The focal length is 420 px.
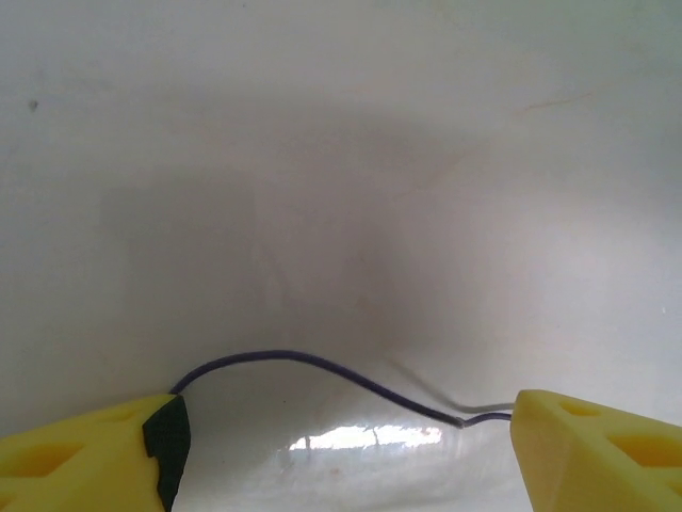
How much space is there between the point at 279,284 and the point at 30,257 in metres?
0.050

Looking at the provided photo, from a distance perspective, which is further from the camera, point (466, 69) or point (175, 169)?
point (466, 69)

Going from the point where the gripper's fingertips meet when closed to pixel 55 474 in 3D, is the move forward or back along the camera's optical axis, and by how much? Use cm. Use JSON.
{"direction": "back", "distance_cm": 3.3}

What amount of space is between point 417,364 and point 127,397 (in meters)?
0.071

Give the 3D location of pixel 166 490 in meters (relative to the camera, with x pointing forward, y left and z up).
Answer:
(0.086, 0.036, -0.049)

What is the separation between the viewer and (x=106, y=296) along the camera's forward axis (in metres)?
0.087

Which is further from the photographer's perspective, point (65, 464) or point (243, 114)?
point (243, 114)

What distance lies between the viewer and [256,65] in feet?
0.304

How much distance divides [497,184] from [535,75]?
34 millimetres

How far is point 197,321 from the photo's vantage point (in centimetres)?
9.3

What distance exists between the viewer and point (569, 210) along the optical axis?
5.02 inches

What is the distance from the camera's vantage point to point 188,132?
0.293 feet

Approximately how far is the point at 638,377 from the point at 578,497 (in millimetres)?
100

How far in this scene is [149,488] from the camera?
0.259 ft

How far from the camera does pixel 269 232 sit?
0.097m

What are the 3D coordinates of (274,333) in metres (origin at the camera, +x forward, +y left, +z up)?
(0.099, 0.016, -0.018)

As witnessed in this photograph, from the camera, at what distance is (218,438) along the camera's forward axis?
0.318 ft

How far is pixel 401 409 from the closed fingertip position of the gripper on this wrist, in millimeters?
25

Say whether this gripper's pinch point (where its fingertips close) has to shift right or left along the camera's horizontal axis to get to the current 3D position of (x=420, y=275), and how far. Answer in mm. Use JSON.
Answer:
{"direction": "right", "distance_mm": 19}

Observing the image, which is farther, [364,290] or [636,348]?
[636,348]

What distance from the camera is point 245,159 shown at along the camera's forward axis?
94 millimetres

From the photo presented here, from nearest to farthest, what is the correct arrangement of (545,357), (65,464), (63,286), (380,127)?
(65,464), (63,286), (380,127), (545,357)

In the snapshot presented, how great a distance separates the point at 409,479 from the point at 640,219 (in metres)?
0.112

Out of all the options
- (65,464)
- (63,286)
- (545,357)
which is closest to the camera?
(65,464)

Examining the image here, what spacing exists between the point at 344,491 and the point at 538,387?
0.220 feet

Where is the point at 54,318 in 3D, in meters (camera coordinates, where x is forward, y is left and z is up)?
(0.084, 0.058, -0.013)

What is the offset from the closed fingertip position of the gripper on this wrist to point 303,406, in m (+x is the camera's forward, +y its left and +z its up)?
(0.010, 0.011, -0.003)
